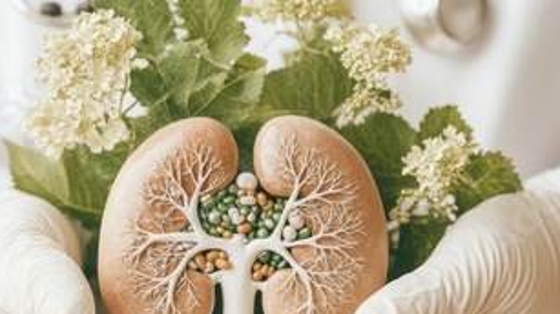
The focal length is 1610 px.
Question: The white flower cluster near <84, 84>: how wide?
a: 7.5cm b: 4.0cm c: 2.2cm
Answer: b

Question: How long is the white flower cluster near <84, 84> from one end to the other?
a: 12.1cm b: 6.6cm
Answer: b

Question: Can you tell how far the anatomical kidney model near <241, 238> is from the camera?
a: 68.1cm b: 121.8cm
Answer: a

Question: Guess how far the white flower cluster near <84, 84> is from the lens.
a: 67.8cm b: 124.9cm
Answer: a

